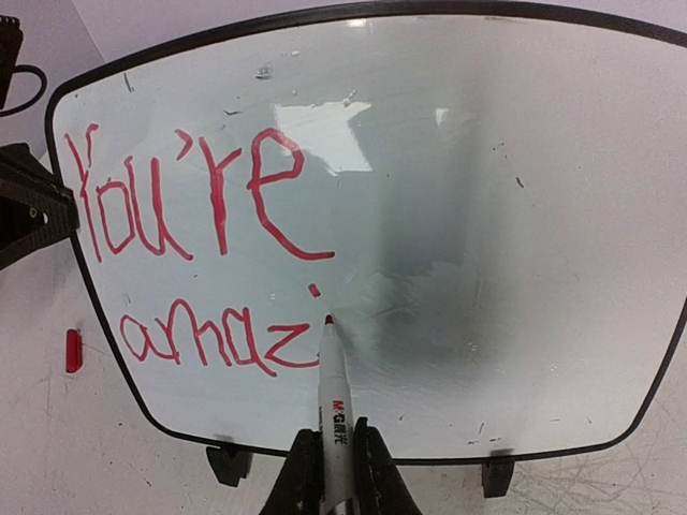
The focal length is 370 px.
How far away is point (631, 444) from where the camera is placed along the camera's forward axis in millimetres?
170

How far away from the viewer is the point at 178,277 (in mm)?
153

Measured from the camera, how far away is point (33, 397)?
25.9cm

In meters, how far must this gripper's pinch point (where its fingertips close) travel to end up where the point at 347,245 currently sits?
0.070

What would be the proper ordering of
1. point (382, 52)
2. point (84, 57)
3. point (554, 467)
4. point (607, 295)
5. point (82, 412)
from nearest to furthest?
point (382, 52)
point (607, 295)
point (554, 467)
point (82, 412)
point (84, 57)

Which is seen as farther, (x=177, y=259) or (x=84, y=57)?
(x=84, y=57)

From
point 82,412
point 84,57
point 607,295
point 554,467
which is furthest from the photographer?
point 84,57

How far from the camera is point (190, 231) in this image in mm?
142

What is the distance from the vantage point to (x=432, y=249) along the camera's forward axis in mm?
130

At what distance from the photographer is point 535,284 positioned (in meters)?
0.129

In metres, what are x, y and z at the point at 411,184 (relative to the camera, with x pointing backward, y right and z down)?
(-0.122, 0.026, -0.026)

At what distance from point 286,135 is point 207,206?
0.042 m

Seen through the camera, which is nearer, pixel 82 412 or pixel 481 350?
pixel 481 350

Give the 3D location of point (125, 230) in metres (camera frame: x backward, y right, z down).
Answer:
(-0.148, -0.094, -0.014)

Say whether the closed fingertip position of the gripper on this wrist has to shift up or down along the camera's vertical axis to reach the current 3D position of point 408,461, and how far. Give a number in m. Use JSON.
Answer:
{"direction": "down", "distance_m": 0.058}

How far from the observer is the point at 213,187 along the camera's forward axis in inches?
5.25

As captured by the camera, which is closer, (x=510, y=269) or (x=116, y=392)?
(x=510, y=269)

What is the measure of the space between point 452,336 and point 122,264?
0.152 metres

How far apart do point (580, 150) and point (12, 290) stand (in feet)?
1.815

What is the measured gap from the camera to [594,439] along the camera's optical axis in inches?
6.19

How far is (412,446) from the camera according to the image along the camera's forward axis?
6.85 inches

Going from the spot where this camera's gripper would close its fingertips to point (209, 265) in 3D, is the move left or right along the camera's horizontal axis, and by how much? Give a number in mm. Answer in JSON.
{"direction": "left", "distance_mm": 54}

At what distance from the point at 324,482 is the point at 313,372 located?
8.9 cm

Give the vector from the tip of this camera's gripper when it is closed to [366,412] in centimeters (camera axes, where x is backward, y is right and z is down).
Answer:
(-7.5, 1.3, 2.2)

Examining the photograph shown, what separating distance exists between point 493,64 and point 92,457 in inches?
13.90

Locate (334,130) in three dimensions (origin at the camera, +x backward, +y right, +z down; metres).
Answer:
(-0.118, 0.000, -0.044)

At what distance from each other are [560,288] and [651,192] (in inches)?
2.14
